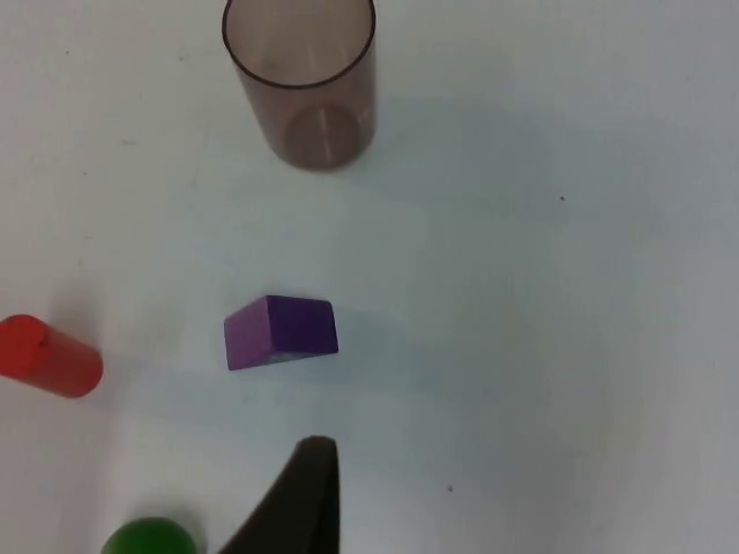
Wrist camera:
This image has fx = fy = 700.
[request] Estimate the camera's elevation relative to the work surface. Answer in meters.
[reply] roughly 0.360 m
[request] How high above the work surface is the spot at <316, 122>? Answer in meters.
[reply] roughly 0.065 m
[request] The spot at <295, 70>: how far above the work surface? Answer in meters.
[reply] roughly 0.033 m
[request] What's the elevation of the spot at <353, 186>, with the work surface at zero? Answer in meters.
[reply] roughly 0.000 m
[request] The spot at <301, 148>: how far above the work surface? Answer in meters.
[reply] roughly 0.034 m
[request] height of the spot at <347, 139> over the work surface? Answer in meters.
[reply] roughly 0.035 m
